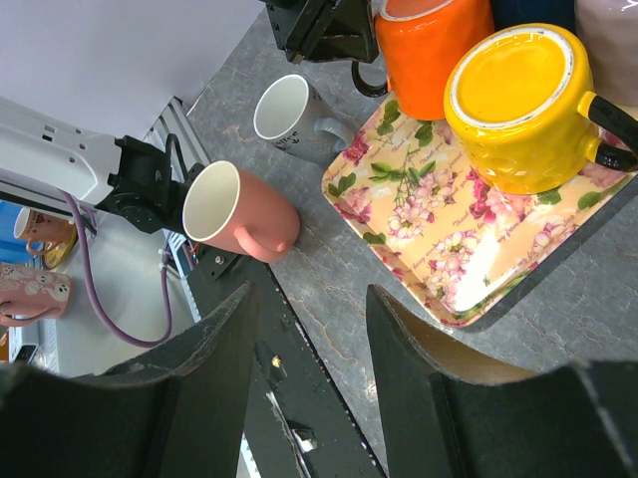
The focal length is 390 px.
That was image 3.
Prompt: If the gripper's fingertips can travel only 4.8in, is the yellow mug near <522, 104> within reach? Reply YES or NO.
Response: NO.

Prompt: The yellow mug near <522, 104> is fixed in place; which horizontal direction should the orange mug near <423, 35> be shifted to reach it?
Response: Right.

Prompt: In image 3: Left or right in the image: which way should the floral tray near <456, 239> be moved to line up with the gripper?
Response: Left.

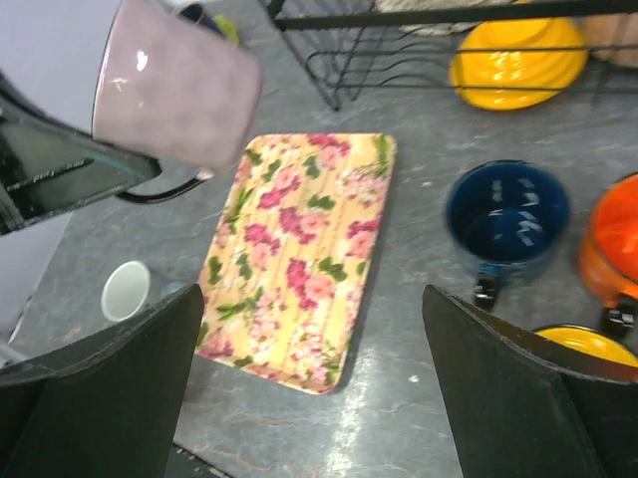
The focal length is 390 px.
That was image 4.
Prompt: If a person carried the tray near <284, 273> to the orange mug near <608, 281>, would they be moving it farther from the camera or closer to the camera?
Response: Closer.

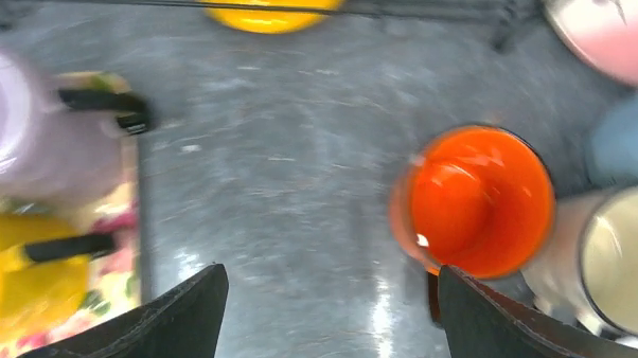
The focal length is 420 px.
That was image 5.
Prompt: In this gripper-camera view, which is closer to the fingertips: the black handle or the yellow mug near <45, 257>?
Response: The yellow mug.

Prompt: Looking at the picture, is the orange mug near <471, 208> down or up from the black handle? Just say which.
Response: Down.

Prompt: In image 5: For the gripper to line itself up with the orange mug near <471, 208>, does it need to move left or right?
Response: Right.

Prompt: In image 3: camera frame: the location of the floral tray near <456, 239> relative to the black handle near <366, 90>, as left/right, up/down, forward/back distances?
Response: 2.7in to the right, 5.5in down, 1.9in back.

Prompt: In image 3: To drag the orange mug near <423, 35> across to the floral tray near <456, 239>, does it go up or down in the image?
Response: Down.

